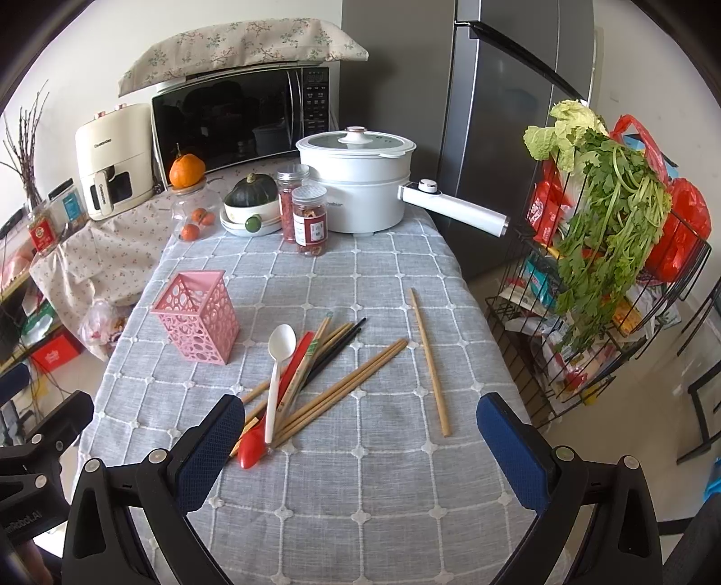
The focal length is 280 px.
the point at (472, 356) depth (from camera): 0.339m
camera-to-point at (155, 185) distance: 0.534m
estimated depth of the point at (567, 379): 0.361m
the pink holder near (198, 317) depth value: 0.256m
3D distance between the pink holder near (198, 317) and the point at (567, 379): 0.531m
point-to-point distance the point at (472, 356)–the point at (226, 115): 0.704m
